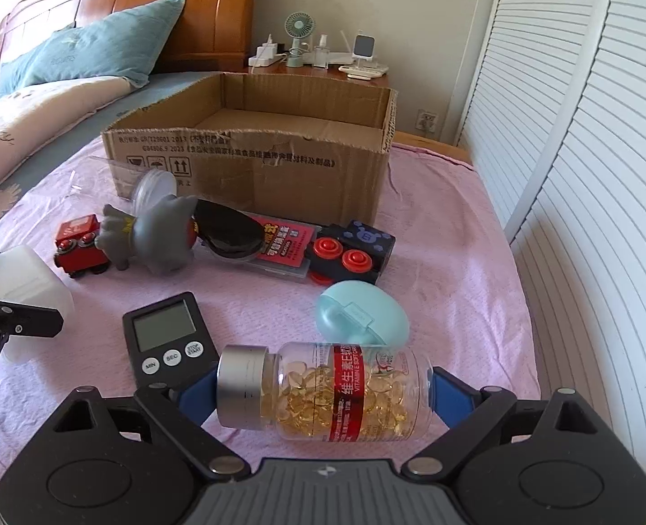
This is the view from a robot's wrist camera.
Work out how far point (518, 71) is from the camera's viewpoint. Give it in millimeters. 698mm
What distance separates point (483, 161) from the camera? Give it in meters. 0.941m
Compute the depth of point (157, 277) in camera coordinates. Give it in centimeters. 22.7cm
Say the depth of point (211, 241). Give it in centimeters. 22.6cm
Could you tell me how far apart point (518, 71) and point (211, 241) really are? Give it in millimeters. 927mm
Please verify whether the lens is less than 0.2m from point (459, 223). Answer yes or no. no
